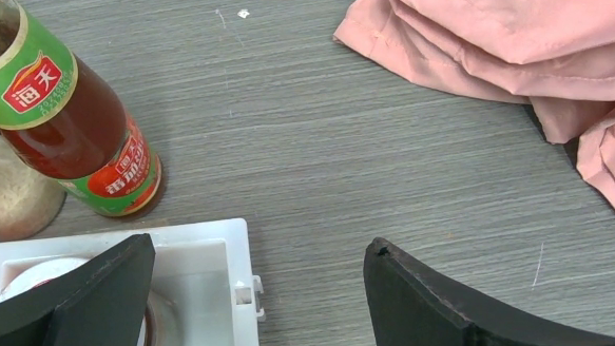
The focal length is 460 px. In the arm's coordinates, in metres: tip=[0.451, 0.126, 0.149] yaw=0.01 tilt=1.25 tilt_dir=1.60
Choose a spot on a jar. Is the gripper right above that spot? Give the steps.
Jar: at (43, 99)
Spot straight below the gripper: (270, 303)
Offset right in the picture ≈ -0.076 m
Offset up in the picture ≈ 0.055 m
Picture right, in the arm's axes = (cos(yaw), sin(yaw)) = (cos(0.01), sin(0.01)) = (1.000, 0.010)
Picture up, in the arm's axes = (-sin(yaw), cos(yaw)) = (-0.010, 1.000)
Move = offset right × picture right + offset up × picture up = -0.076 × (1.000, 0.010) + 0.055 × (-0.010, 1.000) = (-0.077, 0.054) m
New position = tip + move = (0.451, 0.126) + (-0.077, 0.054) = (0.374, 0.180) m
Length of the move = √((-0.077)² + 0.054²) = 0.094 m
Lined up (within 0.02 m)? 0.094 ≥ 0.02, so no
